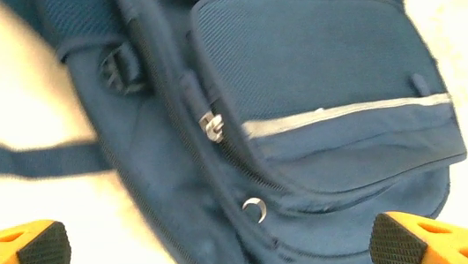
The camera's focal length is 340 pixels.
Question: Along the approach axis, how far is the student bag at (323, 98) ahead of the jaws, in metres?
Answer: Around 0.152 m to go.

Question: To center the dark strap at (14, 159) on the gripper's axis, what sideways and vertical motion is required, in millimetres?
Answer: In the tool frame, pointing the fingers straight at the dark strap at (14, 159) calls for a shift of 137 mm to the left and 63 mm down.

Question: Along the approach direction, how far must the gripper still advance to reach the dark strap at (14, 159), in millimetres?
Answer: 122 mm or so.

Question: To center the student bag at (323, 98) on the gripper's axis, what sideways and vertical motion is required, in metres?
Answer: It's 0.076 m to the right and 0.030 m down.

